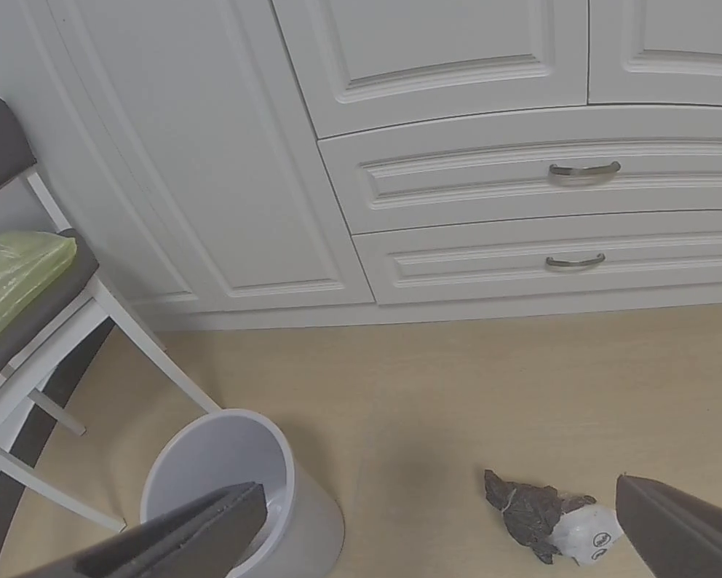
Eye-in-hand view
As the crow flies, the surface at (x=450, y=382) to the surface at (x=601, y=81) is 0.567 metres.
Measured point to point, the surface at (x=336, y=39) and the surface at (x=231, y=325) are 0.744 metres apart.
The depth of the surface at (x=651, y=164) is 0.441 metres.
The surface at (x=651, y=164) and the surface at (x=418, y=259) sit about 0.425 metres from each other.
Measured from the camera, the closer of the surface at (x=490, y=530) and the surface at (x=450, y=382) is the surface at (x=490, y=530).
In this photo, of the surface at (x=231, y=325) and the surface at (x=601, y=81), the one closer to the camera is the surface at (x=601, y=81).
